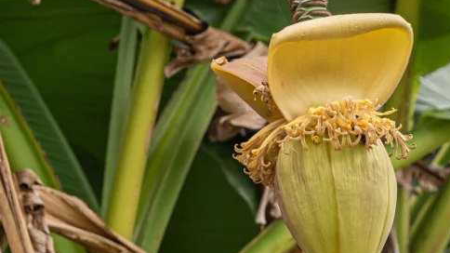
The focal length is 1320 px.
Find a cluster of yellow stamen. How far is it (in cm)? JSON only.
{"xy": [321, 130], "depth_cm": 161.7}
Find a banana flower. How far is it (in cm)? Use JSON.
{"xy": [327, 133], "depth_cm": 162.2}
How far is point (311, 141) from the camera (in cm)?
162.5
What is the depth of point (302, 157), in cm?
162.6
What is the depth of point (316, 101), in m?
1.664
